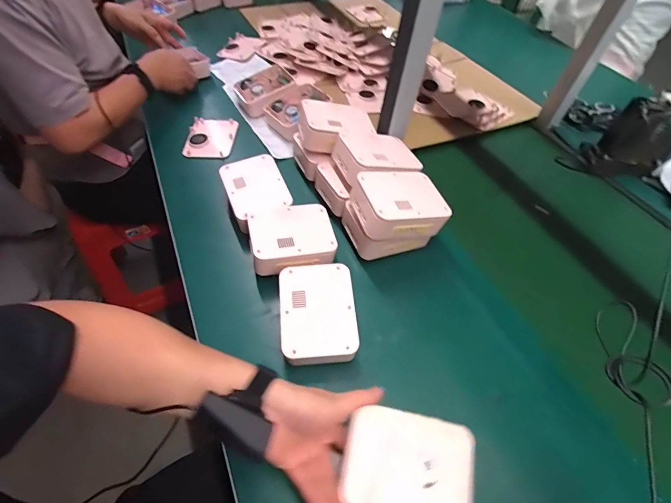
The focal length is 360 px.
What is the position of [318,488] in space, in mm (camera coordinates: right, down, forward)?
(-18, 238, 363)

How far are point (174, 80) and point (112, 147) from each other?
0.211 m

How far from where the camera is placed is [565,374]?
48.2cm

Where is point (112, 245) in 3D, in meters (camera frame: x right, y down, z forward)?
(-0.618, -0.016, 0.975)

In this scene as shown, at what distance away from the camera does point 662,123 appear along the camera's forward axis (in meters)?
0.728

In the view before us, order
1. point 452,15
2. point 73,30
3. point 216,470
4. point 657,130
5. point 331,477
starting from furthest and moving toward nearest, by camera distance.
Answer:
point 452,15
point 657,130
point 73,30
point 216,470
point 331,477

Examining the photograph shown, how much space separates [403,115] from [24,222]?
1.001 meters

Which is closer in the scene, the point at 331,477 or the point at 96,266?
the point at 331,477

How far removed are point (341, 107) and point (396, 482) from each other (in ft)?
1.932

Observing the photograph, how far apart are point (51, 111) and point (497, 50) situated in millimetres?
1393

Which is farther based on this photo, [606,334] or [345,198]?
[345,198]

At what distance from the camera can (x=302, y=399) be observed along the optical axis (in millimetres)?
366

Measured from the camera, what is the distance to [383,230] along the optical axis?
0.514 metres

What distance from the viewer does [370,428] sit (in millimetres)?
381

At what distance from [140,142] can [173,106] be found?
0.374ft

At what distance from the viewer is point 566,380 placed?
0.475 metres

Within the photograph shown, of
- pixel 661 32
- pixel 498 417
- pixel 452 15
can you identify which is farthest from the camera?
pixel 452 15

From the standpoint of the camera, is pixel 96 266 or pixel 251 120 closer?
pixel 251 120

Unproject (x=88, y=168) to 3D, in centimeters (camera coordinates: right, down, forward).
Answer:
(-54.0, -18.2, 76.7)

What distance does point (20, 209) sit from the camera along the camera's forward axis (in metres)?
0.907

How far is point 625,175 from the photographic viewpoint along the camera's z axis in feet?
2.508

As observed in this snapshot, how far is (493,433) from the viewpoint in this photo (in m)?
0.441

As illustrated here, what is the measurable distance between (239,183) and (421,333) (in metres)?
0.384
